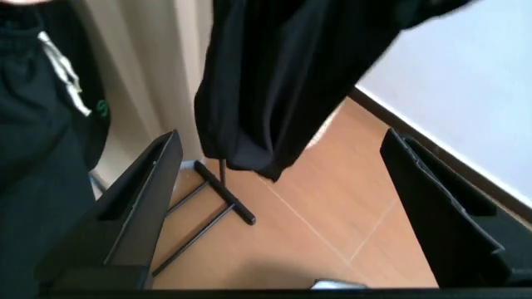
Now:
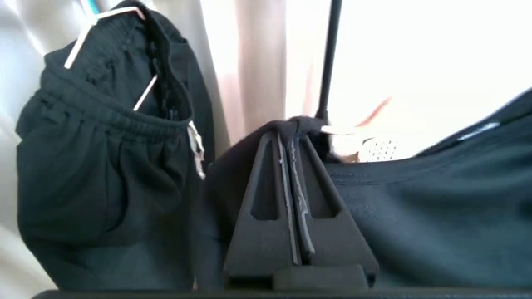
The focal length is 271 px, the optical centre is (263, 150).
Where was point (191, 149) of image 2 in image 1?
[58, 78]
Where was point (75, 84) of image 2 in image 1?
out of view
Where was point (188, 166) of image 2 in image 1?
[59, 98]
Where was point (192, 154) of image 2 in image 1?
[61, 83]
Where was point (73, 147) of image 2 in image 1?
out of view
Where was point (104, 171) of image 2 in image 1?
out of view
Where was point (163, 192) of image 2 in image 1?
[22, 126]
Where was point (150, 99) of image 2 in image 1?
out of view
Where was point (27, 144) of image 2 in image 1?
out of view
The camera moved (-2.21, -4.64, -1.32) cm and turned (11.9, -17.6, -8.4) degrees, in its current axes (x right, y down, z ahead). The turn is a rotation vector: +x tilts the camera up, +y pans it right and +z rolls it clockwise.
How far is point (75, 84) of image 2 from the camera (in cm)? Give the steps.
In image 1: out of view, so can't triangulate
Depth by eye ≈ 25.8 cm
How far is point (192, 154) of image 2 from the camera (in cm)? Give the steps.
In image 1: (61, 83)
Lens distortion: small
With the camera's turn undone = (61, 83) rotated by (-11.9, 17.6, 8.4) degrees = (179, 128)
Shift in y = 128 − 154 = -26 px
Pixels from centre = 128 − 150 = -22 px
Depth = (focal length × move down − pixels from centre × move ahead) / shift = (271 × (-4.64) − (-22) × (-1.32)) / (-26) = (-1257.44 − 29.04) / (-26) = -1286.48 / (-26) = 49.5 cm
